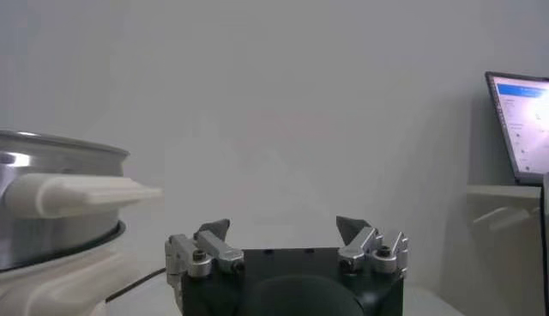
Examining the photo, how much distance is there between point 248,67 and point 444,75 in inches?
18.33

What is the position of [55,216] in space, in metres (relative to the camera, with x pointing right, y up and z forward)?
(-0.121, -0.030, 0.153)

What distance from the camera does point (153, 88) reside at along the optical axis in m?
0.58

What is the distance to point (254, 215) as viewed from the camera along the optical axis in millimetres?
591

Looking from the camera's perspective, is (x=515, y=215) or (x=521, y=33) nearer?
(x=515, y=215)

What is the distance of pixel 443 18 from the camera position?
0.68m

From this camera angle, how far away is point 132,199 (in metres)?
0.19

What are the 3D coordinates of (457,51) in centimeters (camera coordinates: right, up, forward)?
(43.8, 27.0, 67.7)

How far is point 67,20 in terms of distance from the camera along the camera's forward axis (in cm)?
55.8

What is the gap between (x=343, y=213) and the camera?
61.6 cm

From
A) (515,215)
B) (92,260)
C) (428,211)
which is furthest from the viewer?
(428,211)

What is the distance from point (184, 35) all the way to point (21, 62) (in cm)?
31.7

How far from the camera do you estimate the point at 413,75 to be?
65.7 cm

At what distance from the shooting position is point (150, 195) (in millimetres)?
216

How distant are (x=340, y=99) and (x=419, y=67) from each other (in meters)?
0.21

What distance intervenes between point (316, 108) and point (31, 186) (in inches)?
21.07

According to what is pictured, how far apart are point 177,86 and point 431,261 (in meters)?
0.68

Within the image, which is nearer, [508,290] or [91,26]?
[91,26]

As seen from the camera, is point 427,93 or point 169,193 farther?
point 427,93

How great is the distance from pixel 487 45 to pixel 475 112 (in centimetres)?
17.3

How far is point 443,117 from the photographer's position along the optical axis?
0.66 meters

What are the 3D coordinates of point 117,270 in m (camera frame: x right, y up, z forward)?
(-0.114, -0.077, 0.200)

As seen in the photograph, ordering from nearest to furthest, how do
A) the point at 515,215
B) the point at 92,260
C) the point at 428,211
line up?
the point at 92,260 < the point at 515,215 < the point at 428,211
